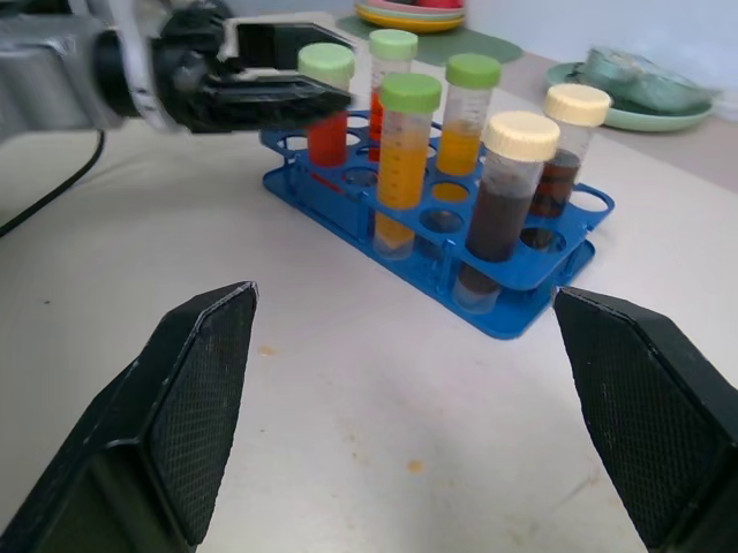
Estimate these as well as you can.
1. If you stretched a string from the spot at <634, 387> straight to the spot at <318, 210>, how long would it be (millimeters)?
277 mm.
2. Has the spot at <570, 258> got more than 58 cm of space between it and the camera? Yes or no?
No.
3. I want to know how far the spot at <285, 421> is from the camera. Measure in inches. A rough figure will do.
9 in.
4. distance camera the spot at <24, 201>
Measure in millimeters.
337 mm.
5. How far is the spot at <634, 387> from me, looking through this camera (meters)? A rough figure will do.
0.07 m.
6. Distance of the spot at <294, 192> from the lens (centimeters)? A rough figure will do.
35 cm.
